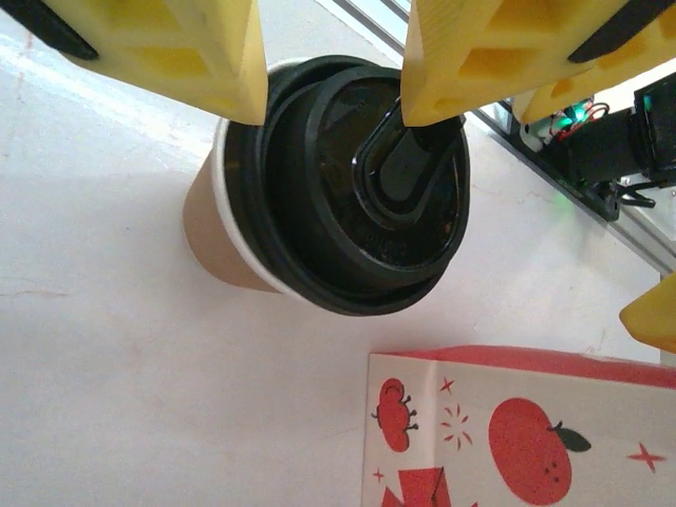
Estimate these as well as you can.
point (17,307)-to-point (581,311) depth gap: 25.4cm
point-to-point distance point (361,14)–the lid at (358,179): 22.0cm
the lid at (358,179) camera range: 12.0cm
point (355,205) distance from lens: 12.0cm
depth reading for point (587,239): 44.0cm
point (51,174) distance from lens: 17.2cm
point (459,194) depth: 14.2cm
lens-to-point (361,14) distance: 28.6cm
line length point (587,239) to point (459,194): 37.2cm
